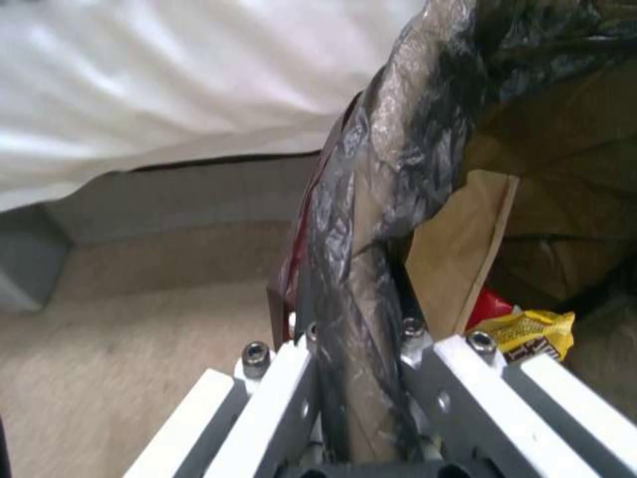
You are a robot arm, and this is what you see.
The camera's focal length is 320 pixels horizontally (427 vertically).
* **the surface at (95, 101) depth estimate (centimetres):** 31
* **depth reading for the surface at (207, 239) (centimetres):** 61
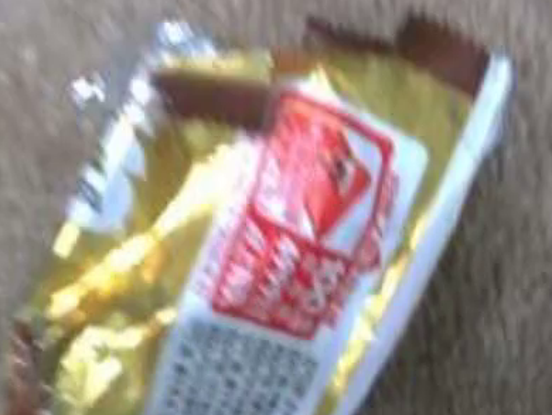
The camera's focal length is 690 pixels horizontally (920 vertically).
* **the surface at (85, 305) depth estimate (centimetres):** 11
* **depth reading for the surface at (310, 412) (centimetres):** 12
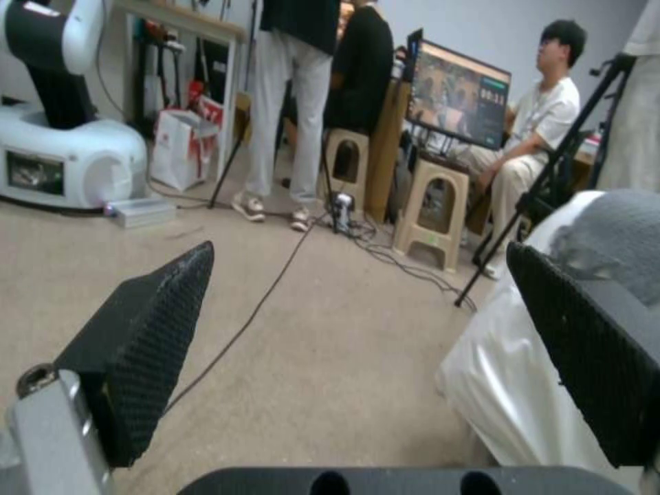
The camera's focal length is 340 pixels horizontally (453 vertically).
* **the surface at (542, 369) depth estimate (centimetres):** 47
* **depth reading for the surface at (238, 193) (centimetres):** 175
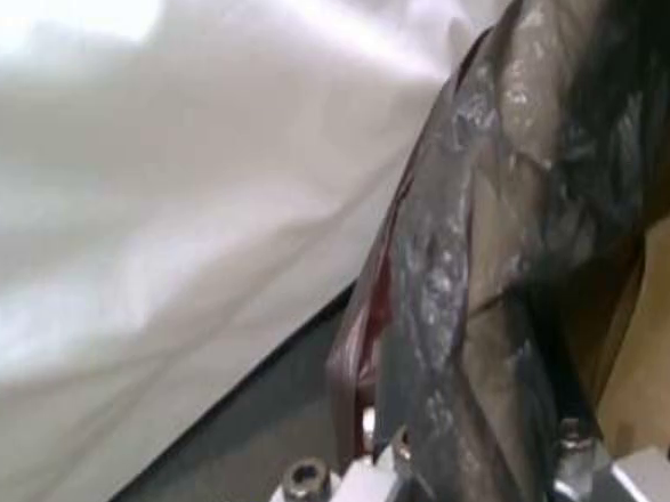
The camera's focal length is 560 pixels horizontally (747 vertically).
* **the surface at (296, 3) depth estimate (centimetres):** 23
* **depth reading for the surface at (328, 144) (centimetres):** 26
